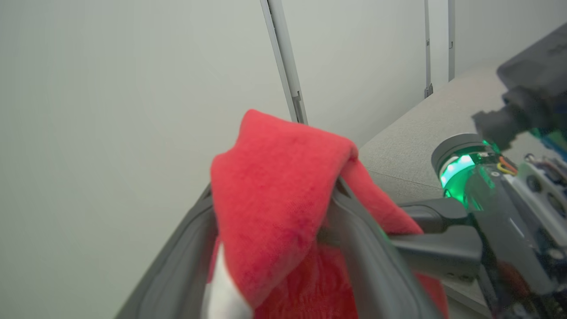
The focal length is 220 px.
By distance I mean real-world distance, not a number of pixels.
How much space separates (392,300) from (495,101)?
0.781 meters

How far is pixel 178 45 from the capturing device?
0.504 meters

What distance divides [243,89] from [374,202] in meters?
0.588

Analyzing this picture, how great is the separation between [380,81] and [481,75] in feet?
1.272

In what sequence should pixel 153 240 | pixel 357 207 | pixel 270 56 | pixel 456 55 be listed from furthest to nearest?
pixel 456 55, pixel 270 56, pixel 153 240, pixel 357 207

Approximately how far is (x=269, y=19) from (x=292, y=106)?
273 mm

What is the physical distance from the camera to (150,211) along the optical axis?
525 mm

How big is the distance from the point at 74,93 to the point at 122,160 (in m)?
0.158

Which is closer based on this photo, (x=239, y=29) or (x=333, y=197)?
(x=333, y=197)

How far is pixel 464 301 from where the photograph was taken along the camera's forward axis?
41.7 centimetres

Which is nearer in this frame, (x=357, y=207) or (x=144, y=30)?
(x=357, y=207)

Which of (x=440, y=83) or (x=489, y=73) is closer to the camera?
(x=489, y=73)

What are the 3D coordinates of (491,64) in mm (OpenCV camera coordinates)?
(939, -397, 927)

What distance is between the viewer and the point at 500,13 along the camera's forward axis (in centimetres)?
99.2

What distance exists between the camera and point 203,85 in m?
0.556

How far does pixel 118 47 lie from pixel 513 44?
5.332ft

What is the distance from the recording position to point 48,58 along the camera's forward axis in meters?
0.372

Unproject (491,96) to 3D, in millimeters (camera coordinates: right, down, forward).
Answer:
(611, -164, 608)

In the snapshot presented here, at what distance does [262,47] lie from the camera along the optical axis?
63.9cm

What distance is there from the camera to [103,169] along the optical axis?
1.488 feet

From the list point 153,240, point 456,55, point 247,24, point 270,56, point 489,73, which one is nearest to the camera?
point 153,240

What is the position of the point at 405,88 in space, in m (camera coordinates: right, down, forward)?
(0.701, -0.364, 1.223)

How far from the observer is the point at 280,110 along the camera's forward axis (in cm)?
71.9
